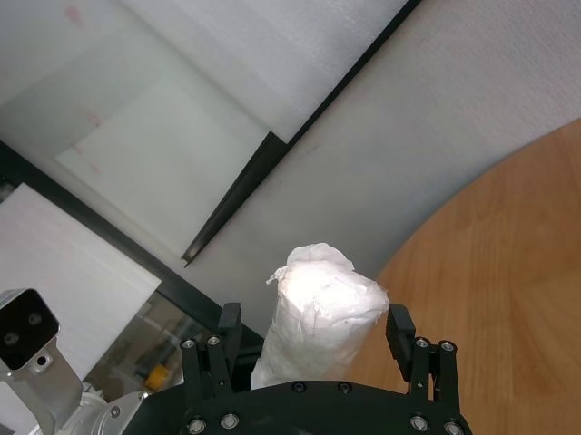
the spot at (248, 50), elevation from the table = 39.6 centimeters.
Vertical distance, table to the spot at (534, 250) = 0.0 centimeters.
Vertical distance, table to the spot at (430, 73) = 16.3 centimeters.
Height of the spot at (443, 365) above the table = 16.2 centimeters.
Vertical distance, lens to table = 25.8 centimeters.
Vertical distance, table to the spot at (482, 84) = 10.7 centimeters.
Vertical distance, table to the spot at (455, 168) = 1.7 centimeters.
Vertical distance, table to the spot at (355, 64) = 24.9 centimeters.
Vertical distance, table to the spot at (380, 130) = 14.6 centimeters.
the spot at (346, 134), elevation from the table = 18.0 centimeters.
